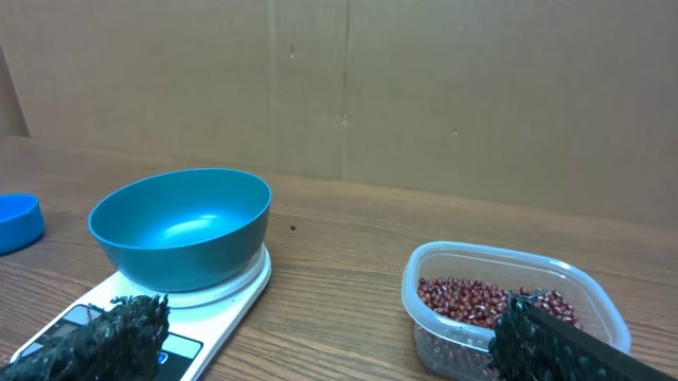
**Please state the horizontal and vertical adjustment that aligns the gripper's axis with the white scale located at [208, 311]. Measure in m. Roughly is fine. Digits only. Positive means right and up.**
(-0.12, -0.16)

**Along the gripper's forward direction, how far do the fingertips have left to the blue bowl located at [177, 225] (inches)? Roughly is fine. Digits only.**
11

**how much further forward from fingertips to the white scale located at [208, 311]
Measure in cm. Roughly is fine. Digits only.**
16

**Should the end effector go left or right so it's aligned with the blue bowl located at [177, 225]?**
left

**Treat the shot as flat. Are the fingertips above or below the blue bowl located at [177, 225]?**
below

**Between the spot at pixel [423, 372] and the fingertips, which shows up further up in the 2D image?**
the fingertips

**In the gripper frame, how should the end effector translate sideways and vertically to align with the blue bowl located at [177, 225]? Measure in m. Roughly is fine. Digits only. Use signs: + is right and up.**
(-0.19, -0.13)

